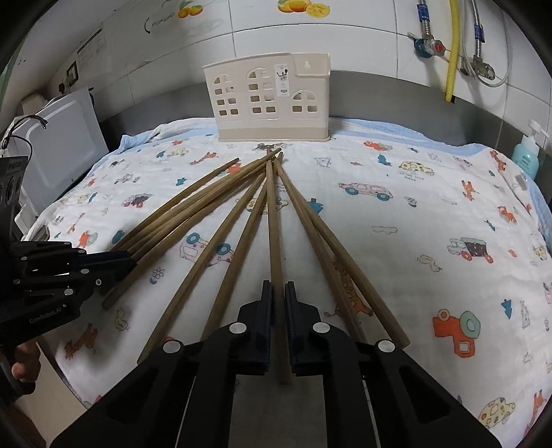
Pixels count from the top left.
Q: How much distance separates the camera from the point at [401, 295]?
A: 11.7 cm.
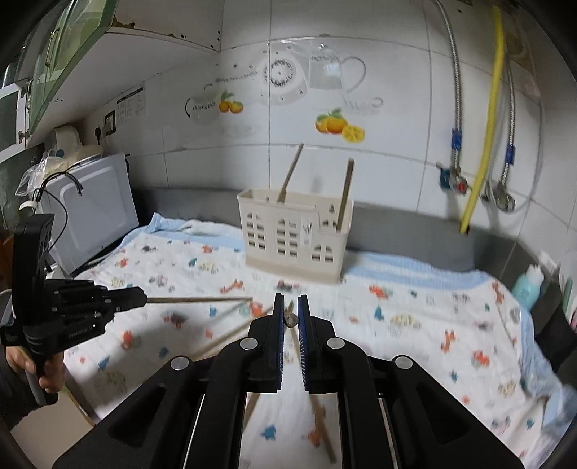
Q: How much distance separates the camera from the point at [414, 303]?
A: 34.1 cm.
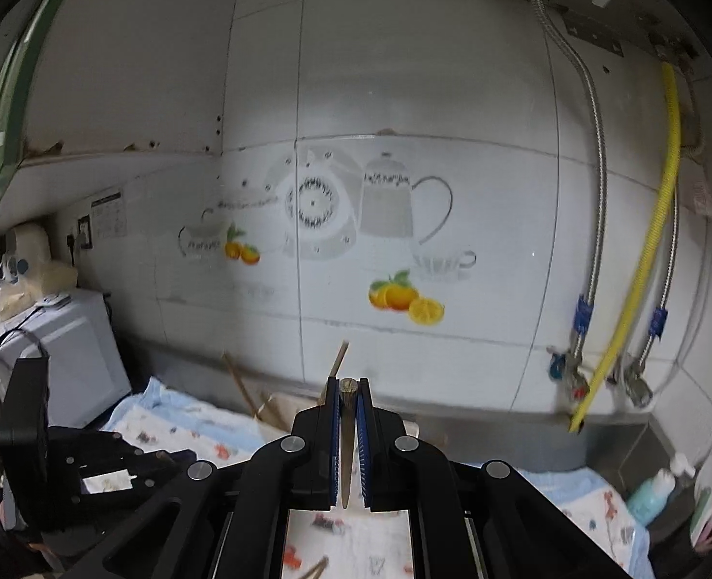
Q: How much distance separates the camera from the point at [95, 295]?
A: 43.7 cm.
